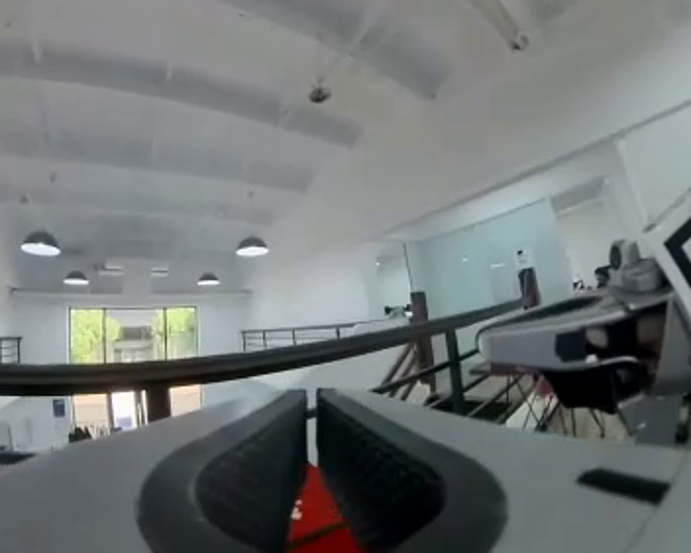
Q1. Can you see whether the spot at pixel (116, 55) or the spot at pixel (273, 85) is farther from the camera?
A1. The spot at pixel (273, 85)

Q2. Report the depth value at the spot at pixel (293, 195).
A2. 5.49 metres

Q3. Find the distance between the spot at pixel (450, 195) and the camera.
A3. 3.33 metres

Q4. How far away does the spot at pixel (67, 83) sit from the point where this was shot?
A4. 1.95 metres

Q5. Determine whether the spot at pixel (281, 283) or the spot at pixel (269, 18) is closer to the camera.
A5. The spot at pixel (269, 18)

